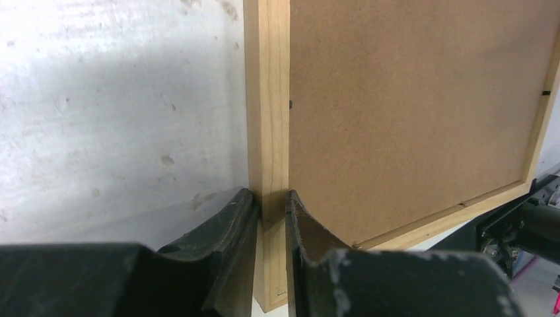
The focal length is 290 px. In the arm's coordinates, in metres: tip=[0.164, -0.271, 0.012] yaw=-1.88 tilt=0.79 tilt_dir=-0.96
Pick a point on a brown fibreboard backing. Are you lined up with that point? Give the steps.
Brown fibreboard backing: at (417, 72)
Spot straight below the gripper: (268, 194)
Error right in the image ≈ 0.111 m
Error up in the image ≈ 0.062 m
Image right, in the arm's axes = (cos(yaw), sin(yaw)) = (cos(-1.88), sin(-1.88)) = (-0.304, -0.953)
Image up, in the arm's axes = (-sin(yaw), cos(yaw)) = (0.953, -0.304)
Move = error right * image right + error up * image up = 0.111 * (-0.304, -0.953) + 0.062 * (0.953, -0.304) = (0.025, -0.125) m
Goal = tip + move = (0.164, -0.271) + (0.025, -0.125) = (0.189, -0.396) m
Length of the move = sqrt(0.025^2 + (-0.125)^2) = 0.127 m
Lined up (within 0.02 m)? 0.127 >= 0.02, so no
